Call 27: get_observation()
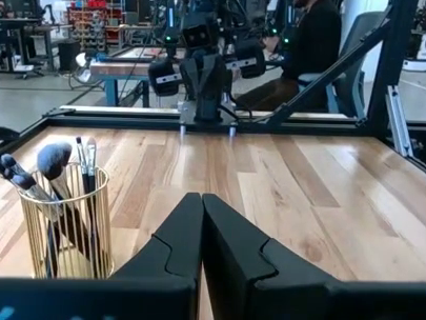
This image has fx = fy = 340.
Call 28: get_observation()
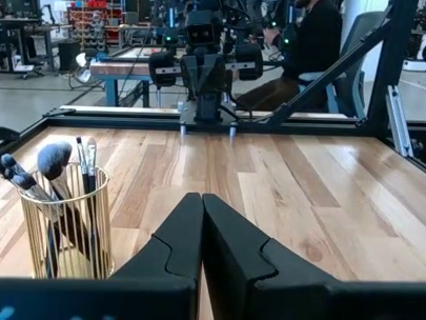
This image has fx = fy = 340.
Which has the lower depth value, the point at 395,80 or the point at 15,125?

The point at 395,80.

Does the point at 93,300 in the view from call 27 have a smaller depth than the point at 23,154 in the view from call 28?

Yes.

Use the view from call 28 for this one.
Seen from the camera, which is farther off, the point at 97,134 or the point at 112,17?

The point at 112,17.

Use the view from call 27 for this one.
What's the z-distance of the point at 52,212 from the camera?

25.9 centimetres.

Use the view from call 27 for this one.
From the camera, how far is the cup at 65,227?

27.0 centimetres.

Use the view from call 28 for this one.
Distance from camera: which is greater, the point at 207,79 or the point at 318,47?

The point at 318,47.

